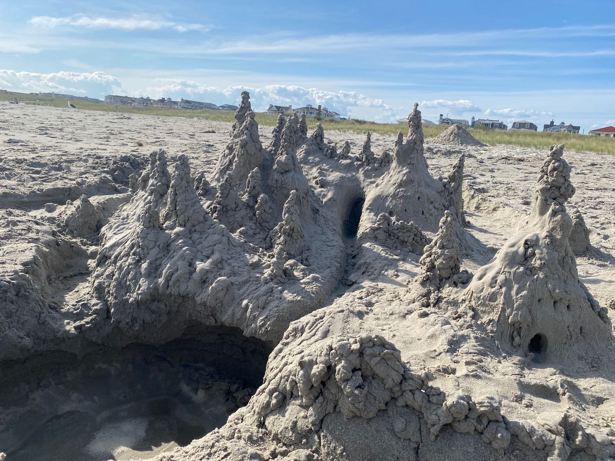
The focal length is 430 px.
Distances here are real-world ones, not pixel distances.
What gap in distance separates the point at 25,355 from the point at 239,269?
2.10m

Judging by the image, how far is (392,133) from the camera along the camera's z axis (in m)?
17.3

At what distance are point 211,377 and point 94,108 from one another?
2693 cm

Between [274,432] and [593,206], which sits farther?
[593,206]

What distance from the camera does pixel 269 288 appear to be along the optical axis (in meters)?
4.03

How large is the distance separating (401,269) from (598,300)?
76.7 inches

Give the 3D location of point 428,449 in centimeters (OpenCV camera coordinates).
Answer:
(68, 122, 239)

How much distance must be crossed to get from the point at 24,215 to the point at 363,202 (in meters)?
4.52

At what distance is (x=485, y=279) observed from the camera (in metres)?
3.40

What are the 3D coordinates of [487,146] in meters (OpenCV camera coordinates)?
(6.12, -2.86, 14.61)

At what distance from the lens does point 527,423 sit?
2.42 m

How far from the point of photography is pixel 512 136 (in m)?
17.8

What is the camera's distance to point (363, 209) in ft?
18.5

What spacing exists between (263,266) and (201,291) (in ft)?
2.10

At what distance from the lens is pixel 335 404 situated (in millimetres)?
2592

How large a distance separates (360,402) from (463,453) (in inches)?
24.0

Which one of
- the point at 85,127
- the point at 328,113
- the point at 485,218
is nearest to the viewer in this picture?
the point at 485,218

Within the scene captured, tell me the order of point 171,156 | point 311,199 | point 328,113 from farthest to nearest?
point 328,113 > point 171,156 > point 311,199

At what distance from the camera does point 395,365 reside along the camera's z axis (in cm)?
254

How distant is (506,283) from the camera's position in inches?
130

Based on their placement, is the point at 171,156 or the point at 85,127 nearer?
the point at 171,156

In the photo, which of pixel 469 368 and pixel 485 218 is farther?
pixel 485 218

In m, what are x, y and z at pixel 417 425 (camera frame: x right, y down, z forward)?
(0.62, 1.11, 2.45)
